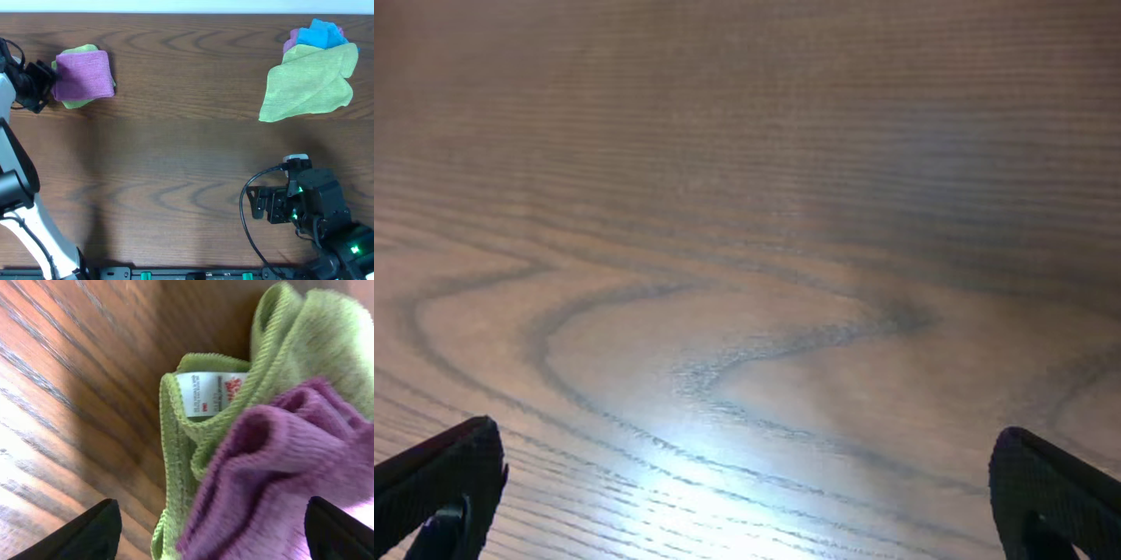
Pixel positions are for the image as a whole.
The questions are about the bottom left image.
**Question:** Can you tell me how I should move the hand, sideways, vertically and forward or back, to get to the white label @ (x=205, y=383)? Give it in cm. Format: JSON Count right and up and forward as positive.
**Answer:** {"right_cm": -0.1, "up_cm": 3.6, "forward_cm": 4.3}

